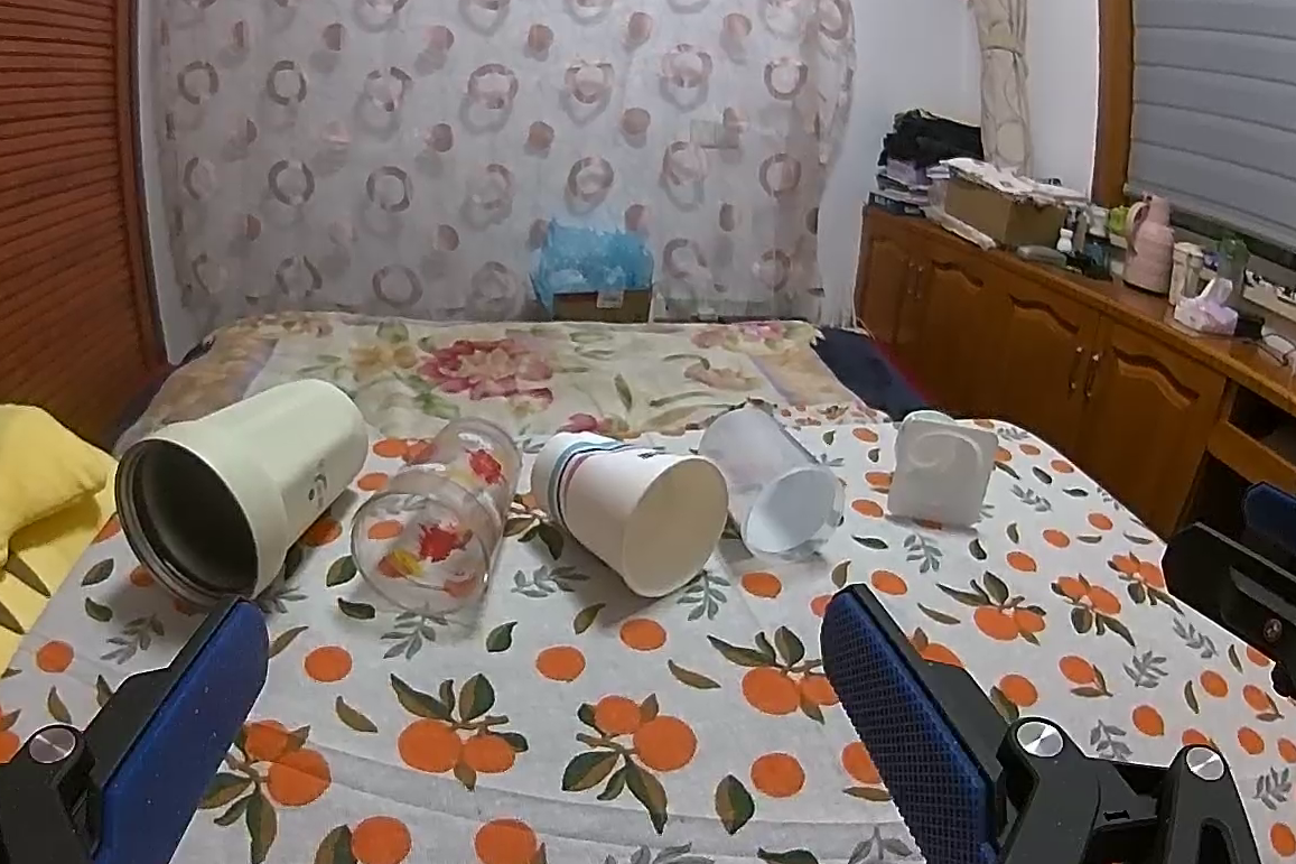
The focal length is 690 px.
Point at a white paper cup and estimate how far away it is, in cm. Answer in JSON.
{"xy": [632, 510], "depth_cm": 29.4}
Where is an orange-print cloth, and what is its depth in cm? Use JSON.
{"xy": [502, 772], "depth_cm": 22.7}
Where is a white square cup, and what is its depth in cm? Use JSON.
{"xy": [939, 465], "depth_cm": 36.7}
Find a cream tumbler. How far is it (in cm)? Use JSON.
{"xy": [240, 489], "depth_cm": 27.1}
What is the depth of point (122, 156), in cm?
106.3
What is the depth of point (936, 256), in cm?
182.7
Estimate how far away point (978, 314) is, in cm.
163.5
